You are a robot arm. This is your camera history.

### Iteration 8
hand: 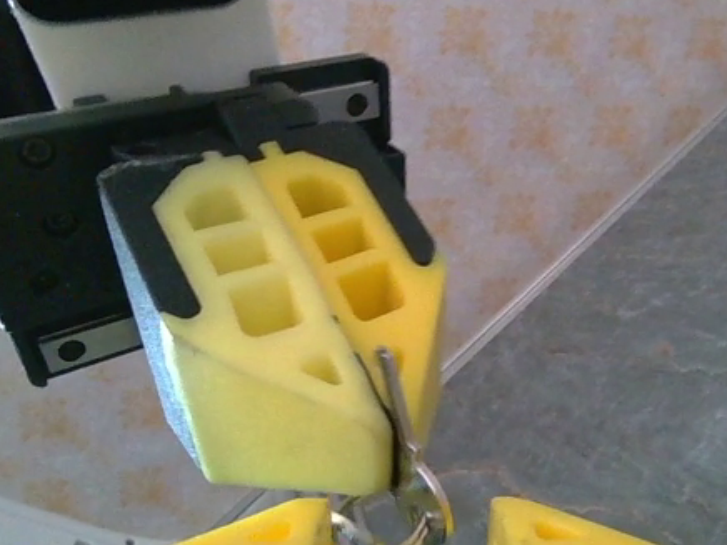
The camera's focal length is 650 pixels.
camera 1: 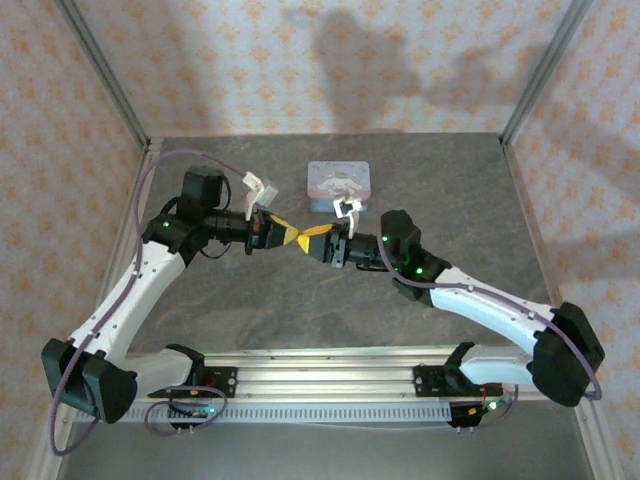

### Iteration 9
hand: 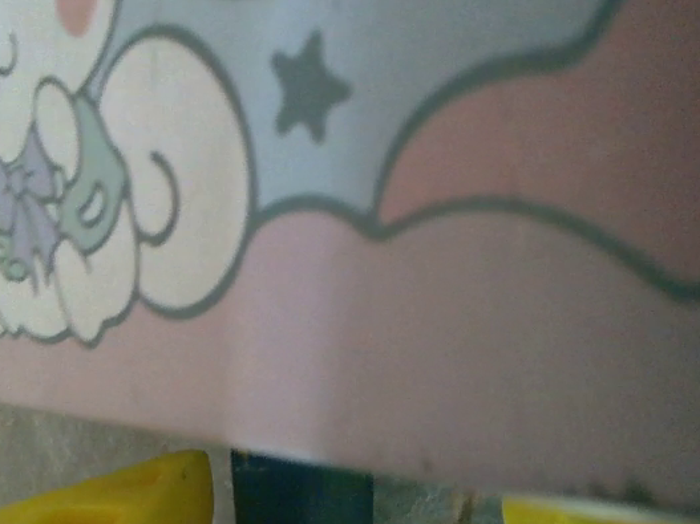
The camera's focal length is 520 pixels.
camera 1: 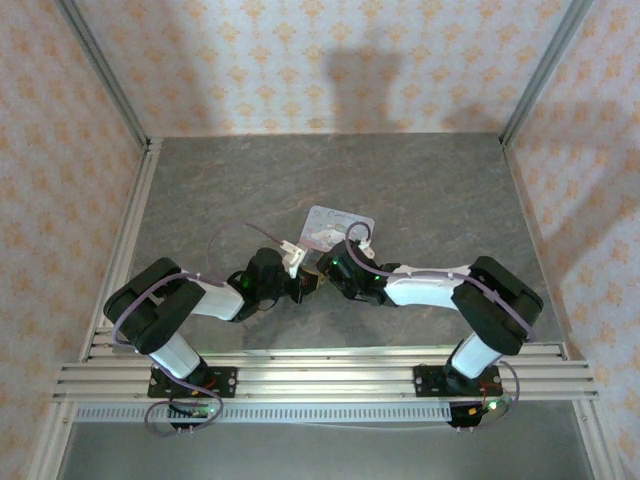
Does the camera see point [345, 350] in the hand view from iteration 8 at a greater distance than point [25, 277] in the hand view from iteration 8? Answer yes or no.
No

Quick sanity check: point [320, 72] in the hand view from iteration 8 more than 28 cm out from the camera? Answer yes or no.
No

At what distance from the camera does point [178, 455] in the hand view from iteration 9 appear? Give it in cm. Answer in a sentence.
The distance from the camera to point [178, 455] in the hand view from iteration 9 is 8.5 cm.

